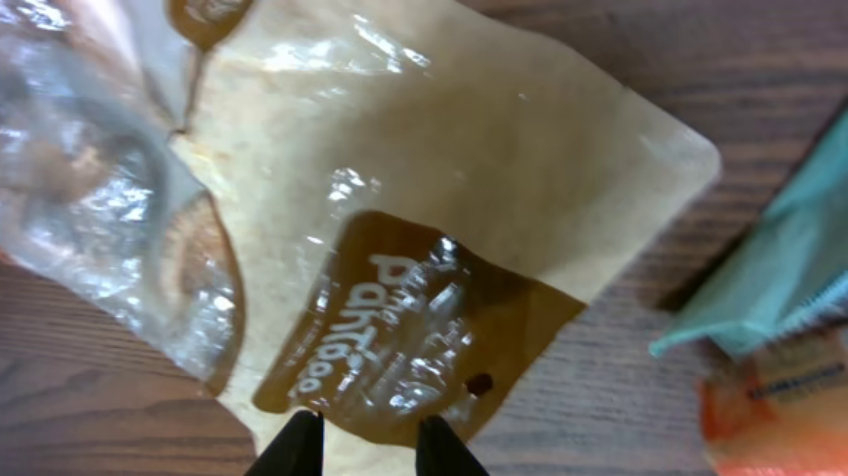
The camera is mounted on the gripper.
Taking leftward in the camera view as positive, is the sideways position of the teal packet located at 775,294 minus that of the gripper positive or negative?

negative

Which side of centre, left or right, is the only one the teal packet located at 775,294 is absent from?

left

